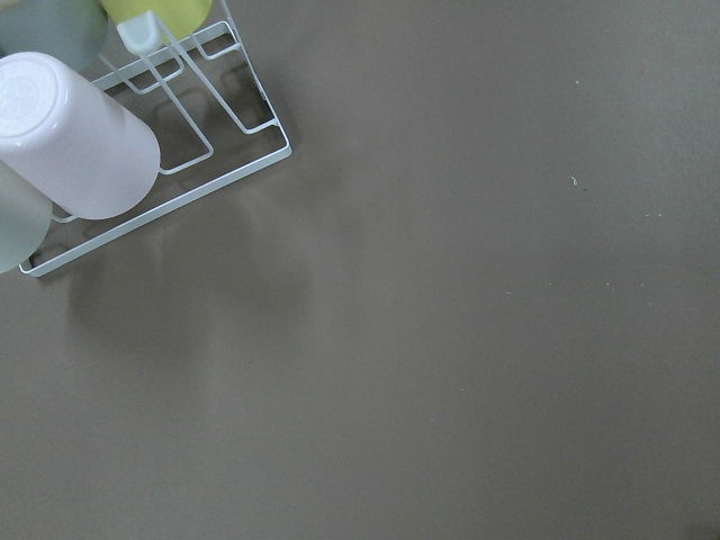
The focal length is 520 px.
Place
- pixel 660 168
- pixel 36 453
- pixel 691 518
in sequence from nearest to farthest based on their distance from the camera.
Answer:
1. pixel 691 518
2. pixel 36 453
3. pixel 660 168

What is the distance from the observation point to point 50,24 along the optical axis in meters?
0.329

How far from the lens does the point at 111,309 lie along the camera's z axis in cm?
40.9

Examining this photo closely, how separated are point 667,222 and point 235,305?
34.0cm

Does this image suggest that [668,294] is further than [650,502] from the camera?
Yes

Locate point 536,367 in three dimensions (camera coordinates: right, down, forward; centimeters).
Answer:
(12.9, 6.9, 38.4)

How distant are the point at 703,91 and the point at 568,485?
332mm

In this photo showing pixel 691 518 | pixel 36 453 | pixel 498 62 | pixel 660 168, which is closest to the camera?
pixel 691 518

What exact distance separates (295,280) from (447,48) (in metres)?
0.236

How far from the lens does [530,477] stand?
368 millimetres

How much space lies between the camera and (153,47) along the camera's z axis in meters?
0.278

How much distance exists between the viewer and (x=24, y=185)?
312mm

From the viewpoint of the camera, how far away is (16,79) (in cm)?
26.7

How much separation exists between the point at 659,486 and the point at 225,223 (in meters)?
0.373

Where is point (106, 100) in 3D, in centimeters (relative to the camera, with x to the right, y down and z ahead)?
(-14.5, -9.8, 29.8)

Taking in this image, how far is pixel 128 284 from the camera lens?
16.25 inches

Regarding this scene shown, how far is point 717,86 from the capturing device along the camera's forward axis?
427 mm

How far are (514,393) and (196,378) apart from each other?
236mm

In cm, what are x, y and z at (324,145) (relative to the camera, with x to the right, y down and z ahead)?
(-3.0, -10.5, 43.1)

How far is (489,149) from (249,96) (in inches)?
8.08

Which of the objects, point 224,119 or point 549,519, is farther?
point 224,119

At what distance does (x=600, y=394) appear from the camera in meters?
0.378
